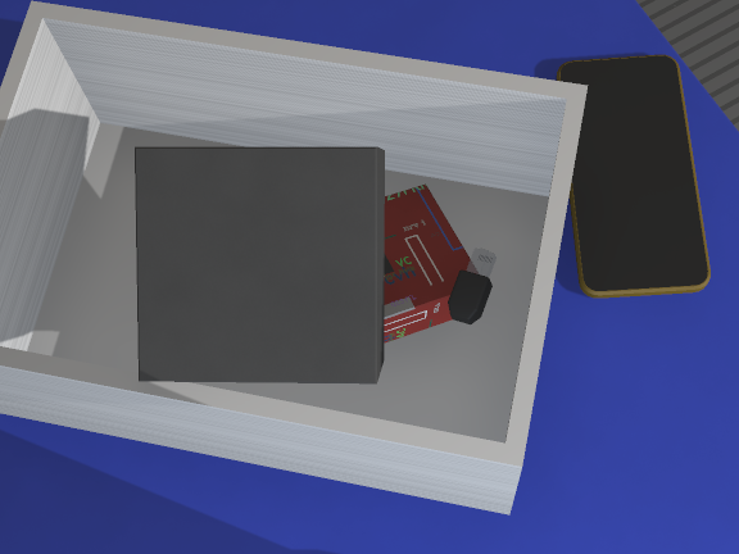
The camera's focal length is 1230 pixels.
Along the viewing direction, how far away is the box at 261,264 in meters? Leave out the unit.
0.567
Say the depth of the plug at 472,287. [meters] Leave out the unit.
0.650
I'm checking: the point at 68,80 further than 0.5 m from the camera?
yes
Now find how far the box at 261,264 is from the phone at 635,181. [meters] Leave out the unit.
0.265
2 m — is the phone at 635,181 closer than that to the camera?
yes
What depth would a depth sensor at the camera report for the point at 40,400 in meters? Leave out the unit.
0.646
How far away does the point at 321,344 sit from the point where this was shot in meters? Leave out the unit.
0.568
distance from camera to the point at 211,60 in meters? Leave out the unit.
0.663
